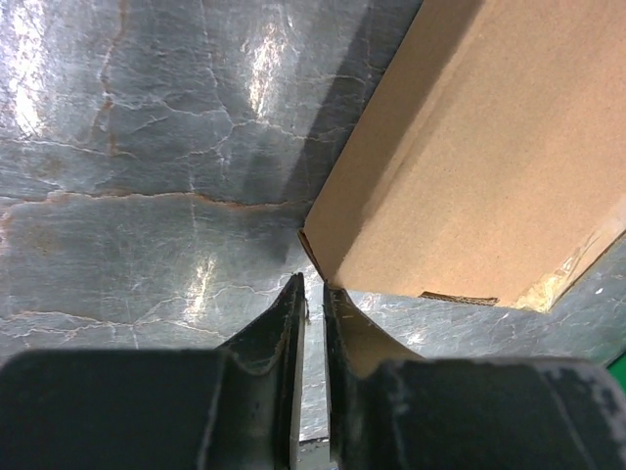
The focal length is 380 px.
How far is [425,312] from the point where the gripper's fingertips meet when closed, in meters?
0.095

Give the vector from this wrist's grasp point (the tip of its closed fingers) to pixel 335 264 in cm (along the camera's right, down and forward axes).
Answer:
(0.8, -1.0, -2.3)

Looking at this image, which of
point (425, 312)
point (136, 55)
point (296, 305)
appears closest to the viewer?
point (136, 55)

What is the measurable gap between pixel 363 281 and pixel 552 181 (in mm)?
73

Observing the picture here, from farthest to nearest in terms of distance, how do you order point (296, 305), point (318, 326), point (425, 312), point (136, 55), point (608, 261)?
point (608, 261) > point (425, 312) > point (318, 326) > point (296, 305) > point (136, 55)

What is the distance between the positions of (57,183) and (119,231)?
22 millimetres

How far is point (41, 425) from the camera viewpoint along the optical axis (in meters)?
0.030

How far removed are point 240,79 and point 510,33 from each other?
70mm

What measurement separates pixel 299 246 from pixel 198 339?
0.196ft

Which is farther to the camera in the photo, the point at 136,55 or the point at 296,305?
the point at 296,305

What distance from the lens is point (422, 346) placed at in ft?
0.786

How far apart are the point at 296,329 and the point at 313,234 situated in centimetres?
4.4

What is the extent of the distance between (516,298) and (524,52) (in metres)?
0.110

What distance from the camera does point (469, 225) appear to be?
130 mm

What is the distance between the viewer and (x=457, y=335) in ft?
0.817

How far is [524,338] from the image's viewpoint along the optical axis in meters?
0.297

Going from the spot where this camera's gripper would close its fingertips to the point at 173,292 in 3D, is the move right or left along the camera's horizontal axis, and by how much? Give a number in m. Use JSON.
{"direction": "left", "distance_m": 0.051}

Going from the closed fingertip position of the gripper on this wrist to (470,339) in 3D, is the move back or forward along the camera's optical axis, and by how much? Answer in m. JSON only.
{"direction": "forward", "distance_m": 0.112}

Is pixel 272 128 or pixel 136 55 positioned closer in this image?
pixel 136 55

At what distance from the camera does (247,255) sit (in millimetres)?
143

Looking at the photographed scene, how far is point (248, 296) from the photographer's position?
15.6 cm

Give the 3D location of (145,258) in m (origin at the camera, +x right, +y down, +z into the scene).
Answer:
(-0.058, 0.008, 0.128)

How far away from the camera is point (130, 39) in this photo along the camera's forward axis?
89mm

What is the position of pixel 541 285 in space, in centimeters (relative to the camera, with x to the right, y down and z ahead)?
(10.0, 2.2, 17.1)

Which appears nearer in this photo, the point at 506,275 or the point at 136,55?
the point at 136,55

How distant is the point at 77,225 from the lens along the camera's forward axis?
112 millimetres

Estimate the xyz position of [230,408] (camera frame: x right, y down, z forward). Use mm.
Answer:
(-9, 17, 37)
